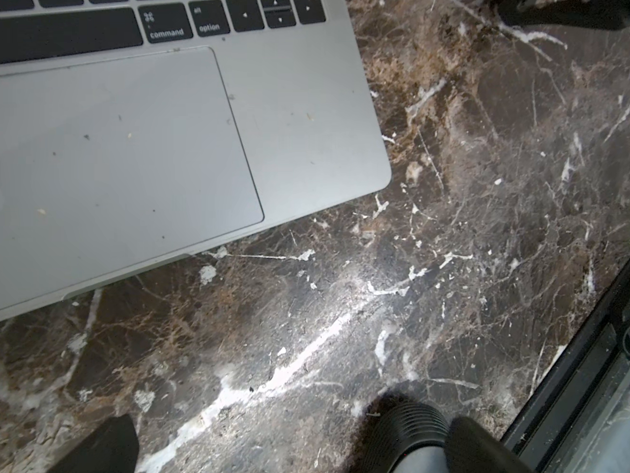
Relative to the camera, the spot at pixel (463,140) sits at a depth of 9.4 inches.
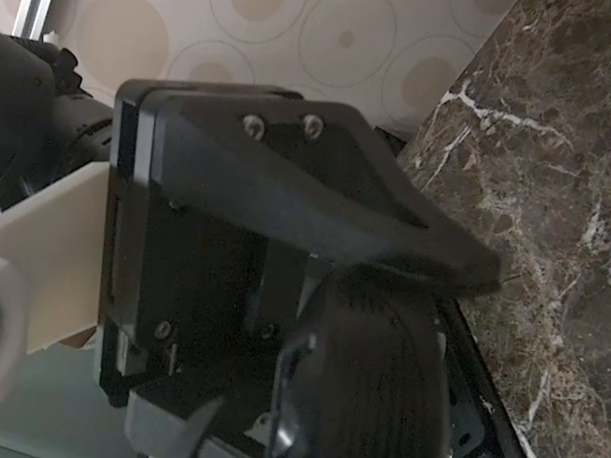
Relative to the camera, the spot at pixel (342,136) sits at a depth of 7.0 inches.
